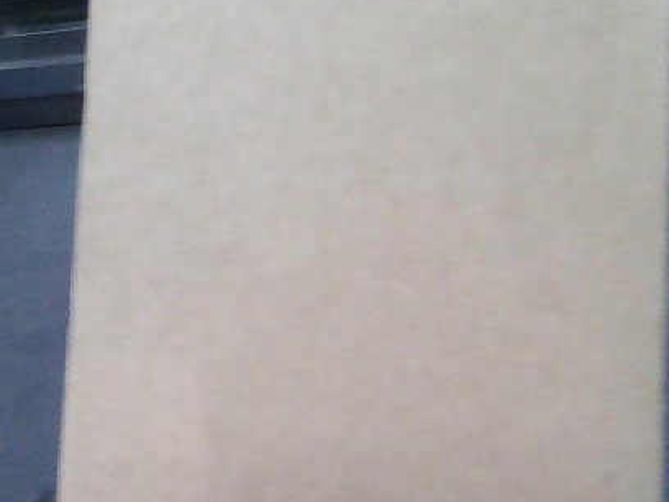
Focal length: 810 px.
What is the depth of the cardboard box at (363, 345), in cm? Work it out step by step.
Real span ~ 5.7 cm
Opposite edges: (69, 338), (663, 353)
Span in pixels = sqrt((663 - 69)**2 + (353 - 338)**2) = 594 px
Distance = focal length * real span / span in pixels = 810 * 5.7 / 594 = 7.8 cm
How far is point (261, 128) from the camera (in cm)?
7.8
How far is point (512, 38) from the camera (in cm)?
7.7
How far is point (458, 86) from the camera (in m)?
0.077
